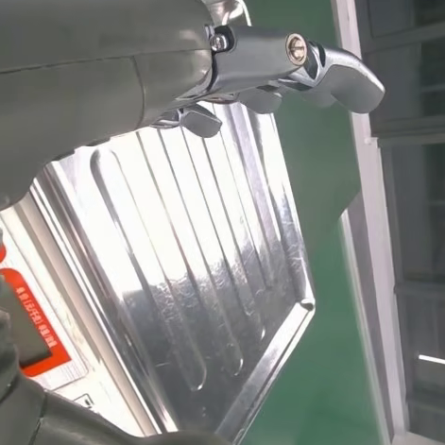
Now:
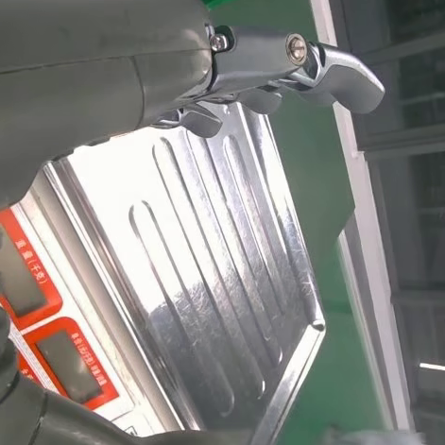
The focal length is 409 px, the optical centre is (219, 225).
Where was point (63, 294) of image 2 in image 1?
[7, 242]
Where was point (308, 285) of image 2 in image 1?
[298, 261]
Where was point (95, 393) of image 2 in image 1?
[43, 355]
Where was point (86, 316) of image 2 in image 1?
[34, 268]
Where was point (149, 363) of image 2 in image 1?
[107, 326]
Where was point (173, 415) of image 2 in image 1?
[132, 384]
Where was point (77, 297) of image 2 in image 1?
[23, 246]
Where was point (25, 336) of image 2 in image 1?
out of view
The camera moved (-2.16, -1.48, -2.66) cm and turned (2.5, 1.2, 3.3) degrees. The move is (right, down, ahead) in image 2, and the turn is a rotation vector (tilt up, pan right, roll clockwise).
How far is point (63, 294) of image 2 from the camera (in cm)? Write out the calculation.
Same point in image 1: (7, 242)
Lens distortion: small
Without the rotation = (7, 242) rotated by (-2.5, -1.2, -3.3) degrees = (-3, 273)
Parallax in x = -3 − 63 = -66 px
Pixels from centre = -3 − 219 = -222 px
Depth = (focal length × move right − pixels from centre × move ahead) / parallax = (409 × (-2.16) − (-222) × (-2.66)) / (-66) = (-883.44 − 590.52) / (-66) = -1473.96 / (-66) = 22.3 cm
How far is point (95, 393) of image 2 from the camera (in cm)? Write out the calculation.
Same point in image 1: (43, 355)
Lens distortion: small
Without the rotation = (43, 355) rotated by (-2.5, -1.2, -3.3) degrees = (38, 387)
Parallax in x = 38 − 95 = -57 px
Pixels from centre = 38 − 219 = -181 px
Depth = (focal length × move right − pixels from centre × move ahead) / parallax = (409 × (-2.16) − (-181) × (-2.66)) / (-57) = (-883.44 − 481.46) / (-57) = -1364.9 / (-57) = 23.9 cm
